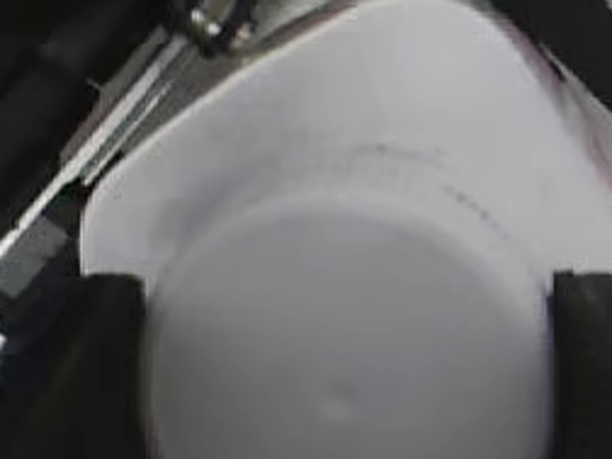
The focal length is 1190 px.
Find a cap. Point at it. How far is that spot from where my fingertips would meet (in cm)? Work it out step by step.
Where the fingertips would meet: pixel (351, 364), depth ~ 12.1 cm
Cap: pixel (338, 416), depth ~ 10.4 cm
Ahead = object depth - fingertip depth = 10.4 - 12.1 = -1.7 cm
Right of the fingertips ~ -0.1 cm
Down from the fingertips ~ 0.1 cm
Distance = sqrt(ahead**2 + right**2 + down**2) = sqrt((-1.7)**2 + (-0.1)**2 + 0.1**2) = 1.7 cm
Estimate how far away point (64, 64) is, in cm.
13.4
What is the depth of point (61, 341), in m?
0.102
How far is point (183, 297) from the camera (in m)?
0.104
